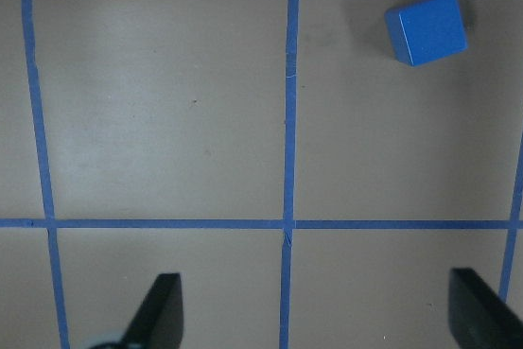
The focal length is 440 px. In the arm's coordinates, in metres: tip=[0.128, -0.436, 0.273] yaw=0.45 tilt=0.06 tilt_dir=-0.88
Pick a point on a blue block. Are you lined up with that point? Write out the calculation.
Blue block: at (426, 29)
Spot straight below the gripper: (288, 133)
Offset right in the picture ≈ 0.114 m
Offset up in the picture ≈ 0.097 m
Picture right, in the arm's axes = (cos(yaw), sin(yaw)) = (cos(0.45), sin(0.45)) = (0.900, 0.435)
Picture up, in the arm's axes = (-sin(yaw), cos(yaw)) = (-0.435, 0.900)
Move = offset right * picture right + offset up * picture up = 0.114 * (0.900, 0.435) + 0.097 * (-0.435, 0.900) = (0.060, 0.137) m
New position = tip + move = (0.128, -0.436) + (0.060, 0.137) = (0.188, -0.299) m
Distance to move = sqrt(0.060^2 + 0.137^2) = 0.150 m
Lined up (within 0.02 m)? 0.150 >= 0.02, so no
